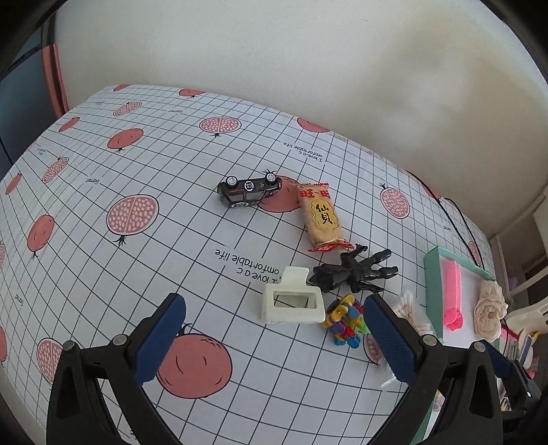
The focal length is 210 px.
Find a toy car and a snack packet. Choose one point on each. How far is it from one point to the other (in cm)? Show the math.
Toy car: pixel (244, 192), depth ≈ 22.0 cm
Snack packet: pixel (322, 221), depth ≈ 21.9 cm
Gap across the image ≈ 8.9 cm
Depth gap = 22.0 − 21.9 = 0.1 cm
Distance = √(gap across the image² + depth gap²) = √(8.9² + 0.1²) = 8.9 cm
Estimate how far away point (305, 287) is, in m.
0.18
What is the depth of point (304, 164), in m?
0.30
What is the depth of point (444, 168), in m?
0.37
